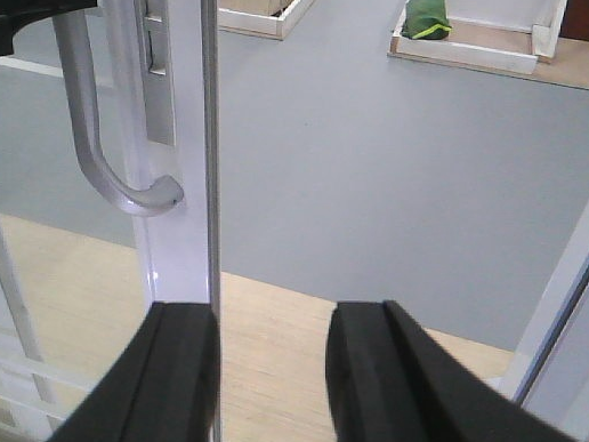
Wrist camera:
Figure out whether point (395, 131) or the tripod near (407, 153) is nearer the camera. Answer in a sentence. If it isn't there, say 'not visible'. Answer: not visible
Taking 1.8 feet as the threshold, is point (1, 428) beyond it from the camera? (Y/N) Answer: Y
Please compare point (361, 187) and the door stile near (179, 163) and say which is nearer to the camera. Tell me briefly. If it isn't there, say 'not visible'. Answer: The door stile near (179, 163).
